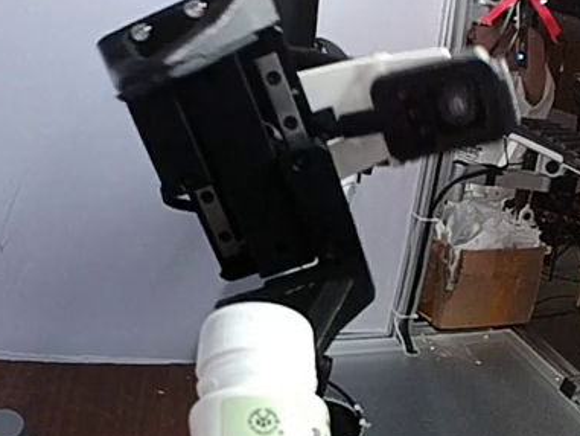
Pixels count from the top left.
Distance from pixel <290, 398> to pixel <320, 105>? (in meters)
Straight line: 0.145m.

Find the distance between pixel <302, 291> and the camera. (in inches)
Roughly 8.1in.

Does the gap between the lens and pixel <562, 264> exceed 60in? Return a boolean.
true

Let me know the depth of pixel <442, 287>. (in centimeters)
It's 86.4cm away.

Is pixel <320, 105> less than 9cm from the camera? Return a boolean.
false

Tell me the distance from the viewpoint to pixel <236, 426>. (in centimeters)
About 8.5cm from the camera.

